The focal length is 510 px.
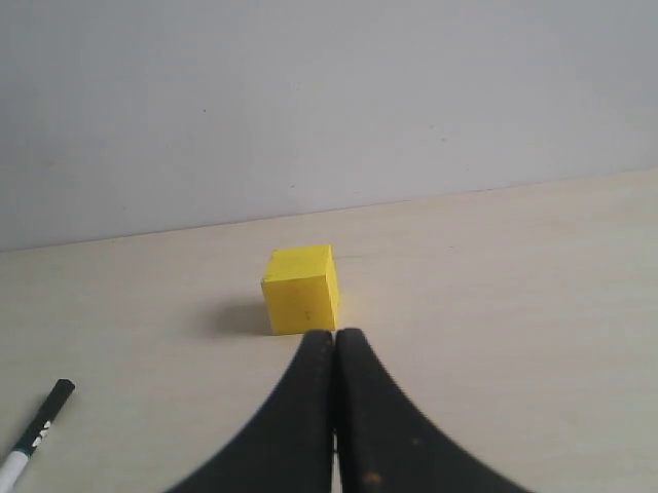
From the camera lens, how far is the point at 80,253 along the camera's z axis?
0.612 metres

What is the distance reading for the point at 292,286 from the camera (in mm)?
393

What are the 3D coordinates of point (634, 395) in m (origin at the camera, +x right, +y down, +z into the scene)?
(0.190, 0.105, 0.316)

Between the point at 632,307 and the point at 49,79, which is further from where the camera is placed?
the point at 49,79

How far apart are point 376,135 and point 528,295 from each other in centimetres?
24.4

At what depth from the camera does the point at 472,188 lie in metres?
0.602

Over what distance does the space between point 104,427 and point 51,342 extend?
14.0 centimetres

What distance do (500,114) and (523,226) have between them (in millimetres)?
129

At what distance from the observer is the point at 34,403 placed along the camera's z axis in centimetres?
38.9

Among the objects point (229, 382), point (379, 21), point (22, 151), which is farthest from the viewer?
point (22, 151)

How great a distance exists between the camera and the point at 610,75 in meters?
0.536

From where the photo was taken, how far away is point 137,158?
1.911 feet

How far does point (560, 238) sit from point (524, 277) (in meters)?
0.078

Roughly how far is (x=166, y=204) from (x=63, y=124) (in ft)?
0.453

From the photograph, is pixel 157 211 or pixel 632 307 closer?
pixel 632 307

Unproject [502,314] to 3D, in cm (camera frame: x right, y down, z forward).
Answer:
(13.8, 7.0, 40.2)

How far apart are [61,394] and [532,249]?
0.416 metres

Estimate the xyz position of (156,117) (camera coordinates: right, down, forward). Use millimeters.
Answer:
(-187, -119, 558)

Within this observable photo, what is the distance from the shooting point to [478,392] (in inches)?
13.24

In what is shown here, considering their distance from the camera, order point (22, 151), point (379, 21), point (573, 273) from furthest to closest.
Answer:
point (22, 151) → point (379, 21) → point (573, 273)

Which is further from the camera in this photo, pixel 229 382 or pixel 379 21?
pixel 379 21

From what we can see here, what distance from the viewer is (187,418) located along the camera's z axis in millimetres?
353

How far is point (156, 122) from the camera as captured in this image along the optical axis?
56.1 cm
